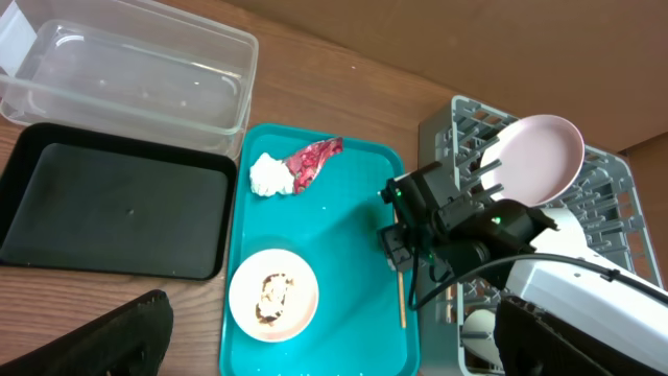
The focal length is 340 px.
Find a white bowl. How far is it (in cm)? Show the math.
Location: (272, 261)
Opposite edges: (273, 250), (273, 342)
Span in the image = 342 − 250 = 92 px
Actual span ≈ 12.3 cm
Depth = focal length × actual span ÷ span in the image = 340 × 12.3 ÷ 92 = 45.5 cm
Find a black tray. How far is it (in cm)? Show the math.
Location: (117, 202)
Opposite edges: (111, 272), (121, 137)
Span in the image = √((121 − 111)² + (272 − 137)²) = 135 px
Actual span ≈ 18.5 cm
Depth = focal length × actual span ÷ span in the image = 340 × 18.5 ÷ 135 = 46.6 cm
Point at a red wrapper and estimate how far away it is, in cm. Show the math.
Location: (305, 162)
Opposite edges: (301, 149), (321, 168)
Span in the image = √((321 − 301)² + (168 − 149)²) = 28 px
Actual span ≈ 4.5 cm
Depth = focal length × actual span ÷ span in the image = 340 × 4.5 ÷ 28 = 54.6 cm
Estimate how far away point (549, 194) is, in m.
0.62
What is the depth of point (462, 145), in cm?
69.2
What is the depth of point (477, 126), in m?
0.69
